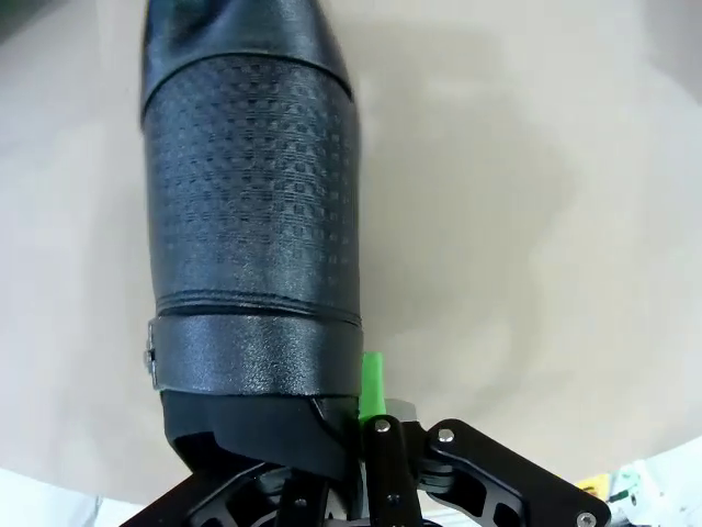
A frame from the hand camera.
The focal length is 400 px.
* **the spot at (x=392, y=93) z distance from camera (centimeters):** 15.6
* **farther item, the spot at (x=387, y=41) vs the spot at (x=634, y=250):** spot at (x=634, y=250)
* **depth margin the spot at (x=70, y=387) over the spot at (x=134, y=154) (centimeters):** 6.8
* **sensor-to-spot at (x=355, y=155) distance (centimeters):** 12.2
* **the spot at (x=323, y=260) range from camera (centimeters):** 10.7
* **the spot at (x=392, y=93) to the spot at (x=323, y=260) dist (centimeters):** 9.0
